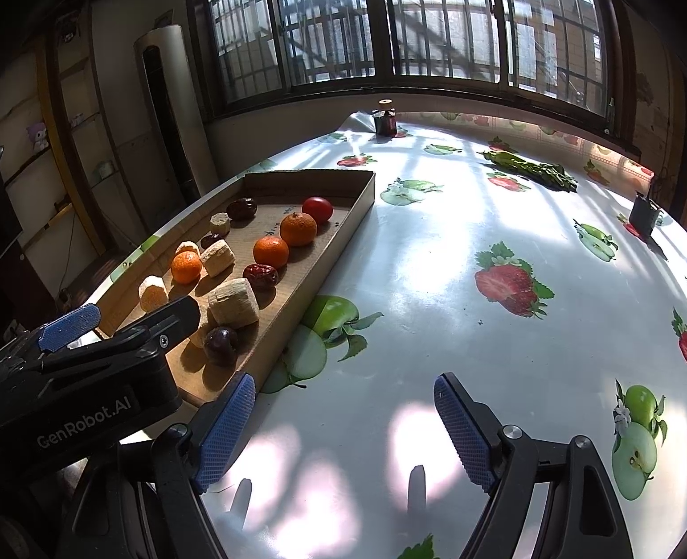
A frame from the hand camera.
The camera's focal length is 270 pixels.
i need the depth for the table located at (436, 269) Relative to the camera, the table located at (436, 269) sits at a depth of 21.9 cm.
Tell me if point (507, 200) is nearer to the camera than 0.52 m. yep
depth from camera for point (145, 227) The distance between the lens and point (145, 227) is 160.5 cm.
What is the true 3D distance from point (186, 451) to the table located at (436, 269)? The table located at (436, 269) lies at a distance from point (186, 451) of about 21.1 cm.
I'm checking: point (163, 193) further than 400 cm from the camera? nope
